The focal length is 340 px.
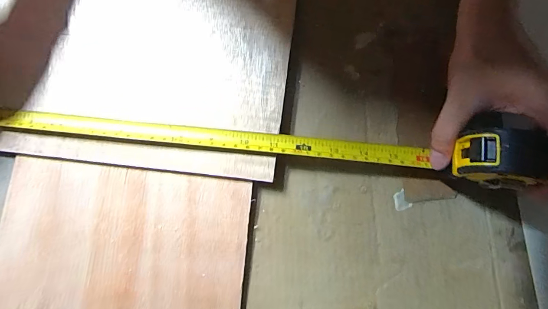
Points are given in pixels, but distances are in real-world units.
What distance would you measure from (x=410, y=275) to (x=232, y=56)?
0.797 feet

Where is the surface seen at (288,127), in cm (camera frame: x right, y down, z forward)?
(1.4, -2.4, 30.0)

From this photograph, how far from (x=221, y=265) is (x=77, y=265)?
11.5 centimetres

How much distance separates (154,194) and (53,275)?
9.7cm

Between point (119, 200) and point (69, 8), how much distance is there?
0.181 m

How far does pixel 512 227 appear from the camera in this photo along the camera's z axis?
10.71 inches

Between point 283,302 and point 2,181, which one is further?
point 2,181

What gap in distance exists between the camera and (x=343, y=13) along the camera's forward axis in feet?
1.066

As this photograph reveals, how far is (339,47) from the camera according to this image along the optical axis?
320 millimetres

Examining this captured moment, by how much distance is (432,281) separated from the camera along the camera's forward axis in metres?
0.277

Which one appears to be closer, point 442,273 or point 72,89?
point 442,273

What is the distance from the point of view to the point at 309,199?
0.297 meters

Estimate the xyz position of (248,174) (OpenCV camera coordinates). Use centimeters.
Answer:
(-1.9, 1.6, 28.9)

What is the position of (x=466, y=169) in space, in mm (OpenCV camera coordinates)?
(144, 11, 237)

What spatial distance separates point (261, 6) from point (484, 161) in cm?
22.9

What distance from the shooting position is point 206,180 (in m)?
0.295

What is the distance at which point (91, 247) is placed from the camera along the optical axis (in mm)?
296

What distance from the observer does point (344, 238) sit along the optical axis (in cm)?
28.9

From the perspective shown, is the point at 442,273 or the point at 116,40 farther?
the point at 116,40

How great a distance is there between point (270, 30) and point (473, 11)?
0.169 meters

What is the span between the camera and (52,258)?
29.8cm
